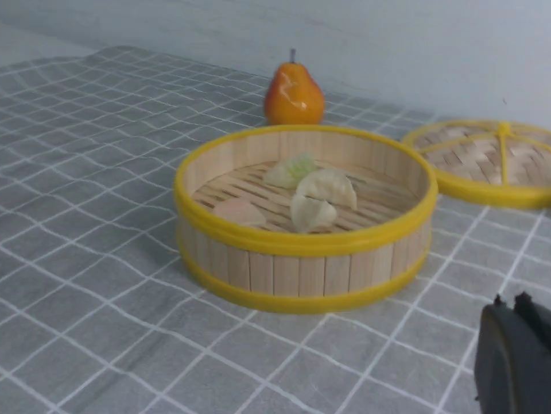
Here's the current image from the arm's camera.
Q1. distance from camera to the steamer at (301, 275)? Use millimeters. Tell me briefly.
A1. It's 371 mm away.

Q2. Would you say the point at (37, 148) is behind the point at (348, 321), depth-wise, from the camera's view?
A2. yes

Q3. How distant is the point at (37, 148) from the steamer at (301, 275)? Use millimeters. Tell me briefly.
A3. Somewhere around 466 mm.

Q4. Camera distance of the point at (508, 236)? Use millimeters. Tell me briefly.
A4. Estimated at 473 mm.

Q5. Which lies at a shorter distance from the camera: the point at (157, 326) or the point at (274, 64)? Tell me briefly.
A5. Closer: the point at (157, 326)

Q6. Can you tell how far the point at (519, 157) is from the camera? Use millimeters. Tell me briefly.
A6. Its depth is about 554 mm.

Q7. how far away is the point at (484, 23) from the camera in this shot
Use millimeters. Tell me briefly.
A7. Maybe 649 mm.

